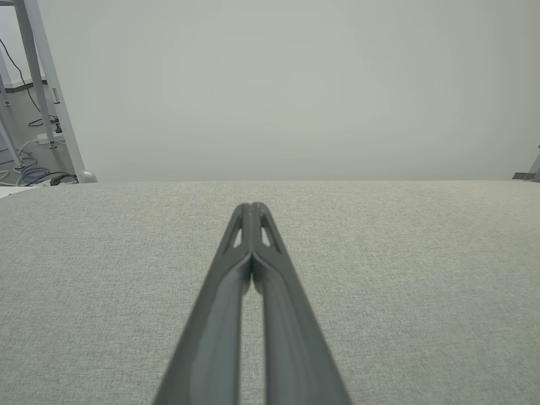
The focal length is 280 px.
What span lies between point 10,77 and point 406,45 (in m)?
3.04

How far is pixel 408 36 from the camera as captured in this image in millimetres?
560

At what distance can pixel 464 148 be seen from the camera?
71.8 cm

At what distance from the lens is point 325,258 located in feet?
1.03

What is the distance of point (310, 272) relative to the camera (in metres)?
0.30

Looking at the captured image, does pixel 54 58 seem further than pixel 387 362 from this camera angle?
Yes

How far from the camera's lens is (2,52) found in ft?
6.35

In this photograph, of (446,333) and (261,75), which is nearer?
(446,333)

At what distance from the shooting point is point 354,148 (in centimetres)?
69.7

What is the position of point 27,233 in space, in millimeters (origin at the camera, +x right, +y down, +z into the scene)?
(-308, 40, 314)

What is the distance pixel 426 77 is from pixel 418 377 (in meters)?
0.60

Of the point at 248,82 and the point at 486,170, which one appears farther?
the point at 486,170

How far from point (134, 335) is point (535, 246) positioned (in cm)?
48.3

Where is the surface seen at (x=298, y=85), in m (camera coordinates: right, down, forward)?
(0.061, -0.256, 0.597)

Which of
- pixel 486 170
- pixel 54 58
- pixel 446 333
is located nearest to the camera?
pixel 446 333

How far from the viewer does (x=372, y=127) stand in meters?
0.67

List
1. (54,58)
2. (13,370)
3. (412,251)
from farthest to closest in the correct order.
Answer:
(54,58) > (412,251) > (13,370)

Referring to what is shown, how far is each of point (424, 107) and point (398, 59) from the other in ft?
0.44

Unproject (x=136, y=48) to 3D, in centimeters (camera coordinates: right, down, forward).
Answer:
(-27.5, -32.0, 52.6)

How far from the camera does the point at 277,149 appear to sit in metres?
0.68

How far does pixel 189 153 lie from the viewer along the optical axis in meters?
0.67

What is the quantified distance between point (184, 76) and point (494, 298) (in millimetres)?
614

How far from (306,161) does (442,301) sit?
0.48 m
